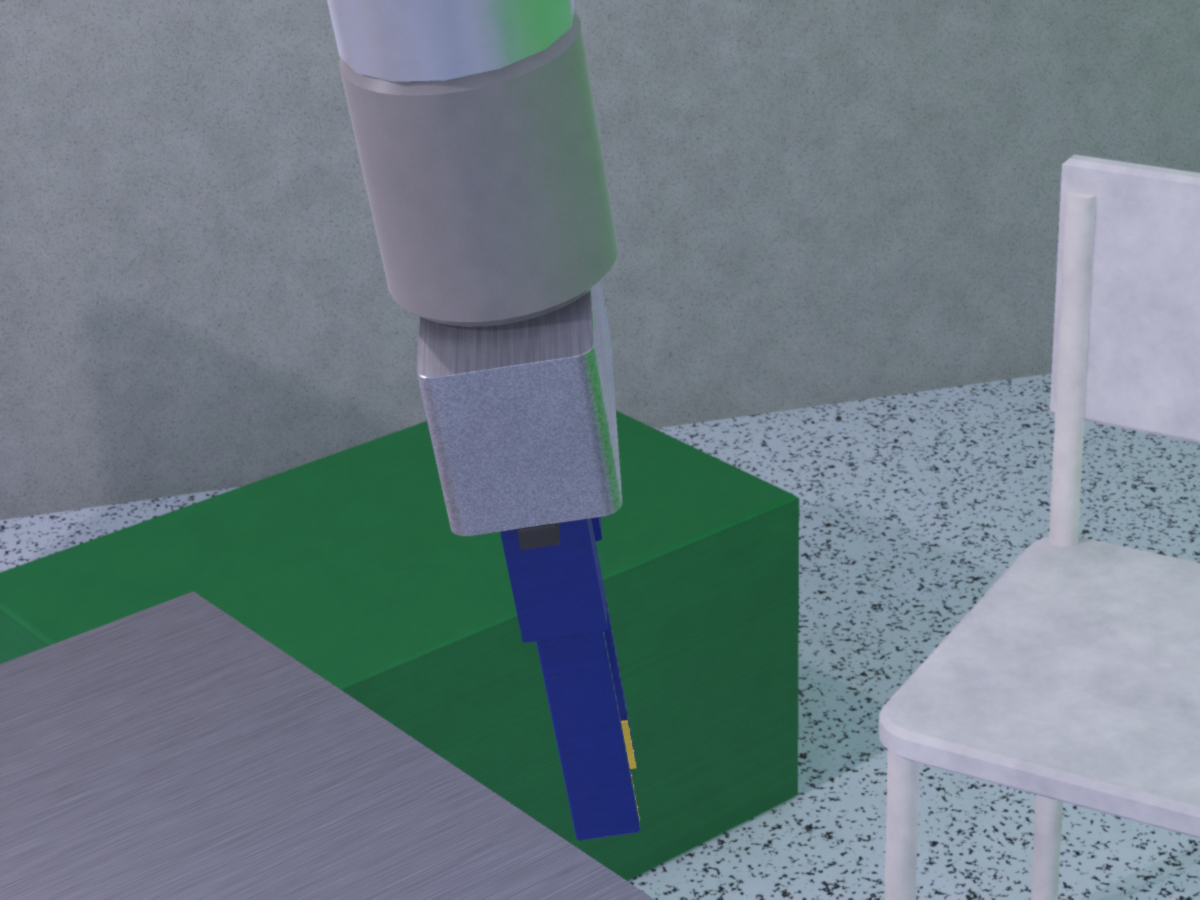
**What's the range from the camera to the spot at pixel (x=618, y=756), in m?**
0.71 m

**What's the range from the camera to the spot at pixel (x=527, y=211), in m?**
0.62 m

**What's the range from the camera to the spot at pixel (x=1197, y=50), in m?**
3.90 m

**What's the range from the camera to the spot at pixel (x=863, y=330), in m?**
3.95 m

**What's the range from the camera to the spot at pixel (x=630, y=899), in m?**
1.22 m

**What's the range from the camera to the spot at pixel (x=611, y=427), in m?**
0.64 m

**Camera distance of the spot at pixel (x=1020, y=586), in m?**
2.49 m

